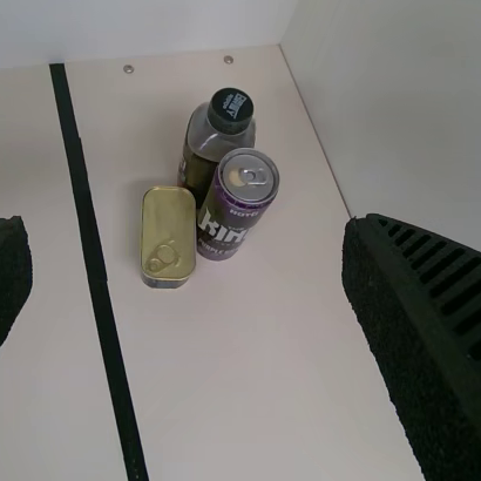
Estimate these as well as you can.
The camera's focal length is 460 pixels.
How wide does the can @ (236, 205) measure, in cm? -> 5.1
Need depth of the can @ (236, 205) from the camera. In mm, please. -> 393
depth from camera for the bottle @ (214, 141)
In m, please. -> 0.427
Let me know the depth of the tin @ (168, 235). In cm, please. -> 47.1
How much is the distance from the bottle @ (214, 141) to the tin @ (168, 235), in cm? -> 11.1
